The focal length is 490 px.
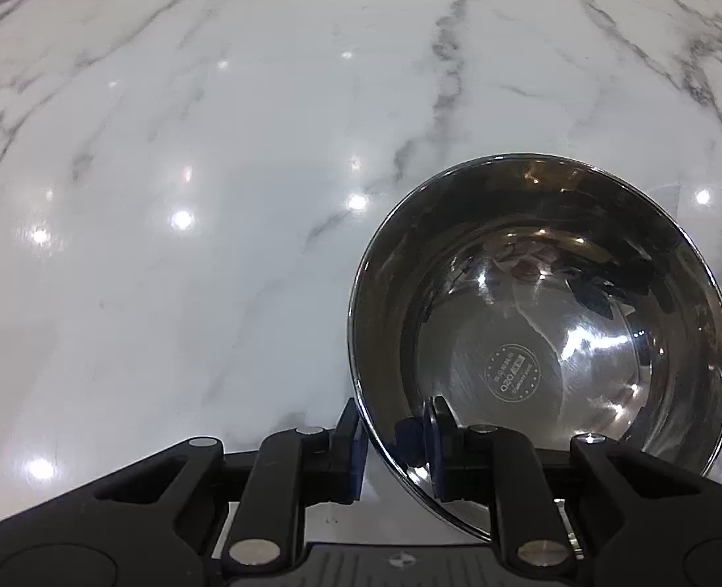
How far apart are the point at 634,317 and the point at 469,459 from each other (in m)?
0.11

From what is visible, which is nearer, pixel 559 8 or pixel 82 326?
pixel 82 326

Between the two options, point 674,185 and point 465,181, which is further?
point 674,185

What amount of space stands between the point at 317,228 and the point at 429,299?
0.08 metres

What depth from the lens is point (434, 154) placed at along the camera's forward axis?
0.24m

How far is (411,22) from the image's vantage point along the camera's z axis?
29.0 centimetres

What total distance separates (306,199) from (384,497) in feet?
0.46

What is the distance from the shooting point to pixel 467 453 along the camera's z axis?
97mm

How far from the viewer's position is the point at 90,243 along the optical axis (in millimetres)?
223

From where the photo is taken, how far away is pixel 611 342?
0.547 ft

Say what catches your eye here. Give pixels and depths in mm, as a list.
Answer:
- white marble table (192, 151): 245 mm
- steel bowl (541, 328): 171 mm

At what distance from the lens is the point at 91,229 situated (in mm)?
227

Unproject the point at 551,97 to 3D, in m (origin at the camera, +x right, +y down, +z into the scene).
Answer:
(0.113, -0.118, 0.263)

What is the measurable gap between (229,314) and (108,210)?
0.10 m

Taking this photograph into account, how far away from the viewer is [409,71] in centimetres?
26.9

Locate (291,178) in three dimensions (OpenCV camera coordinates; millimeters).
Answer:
(-35, -56, 236)

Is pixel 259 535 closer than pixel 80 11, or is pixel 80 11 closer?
pixel 259 535

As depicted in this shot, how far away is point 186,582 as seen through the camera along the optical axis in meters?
0.05
